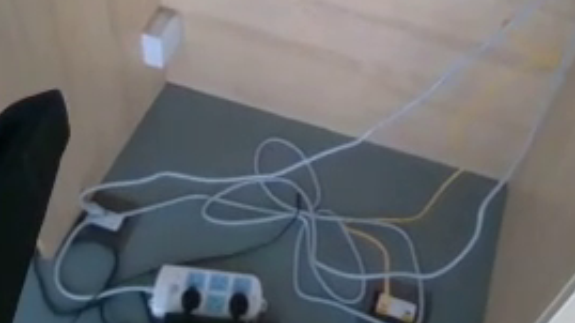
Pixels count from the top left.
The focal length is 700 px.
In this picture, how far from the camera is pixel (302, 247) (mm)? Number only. 1285
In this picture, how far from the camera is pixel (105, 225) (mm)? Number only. 1280
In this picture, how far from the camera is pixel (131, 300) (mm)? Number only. 1215
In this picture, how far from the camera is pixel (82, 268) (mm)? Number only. 1245
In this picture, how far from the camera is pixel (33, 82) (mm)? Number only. 1015
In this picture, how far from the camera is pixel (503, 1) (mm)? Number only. 1093
